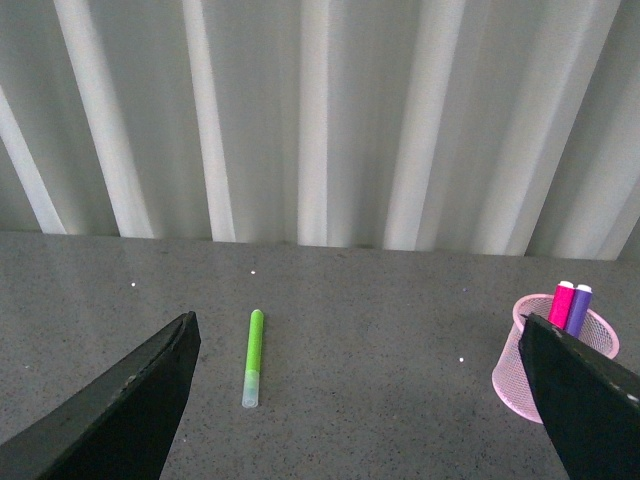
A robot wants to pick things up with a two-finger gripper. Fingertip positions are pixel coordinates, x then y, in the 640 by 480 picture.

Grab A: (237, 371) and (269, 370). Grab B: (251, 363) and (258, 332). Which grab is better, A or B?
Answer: A

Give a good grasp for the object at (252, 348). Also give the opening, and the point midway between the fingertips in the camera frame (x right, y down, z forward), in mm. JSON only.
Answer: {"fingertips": [[239, 356], [271, 355]], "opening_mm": 36, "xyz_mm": [-74, 126, 458]}

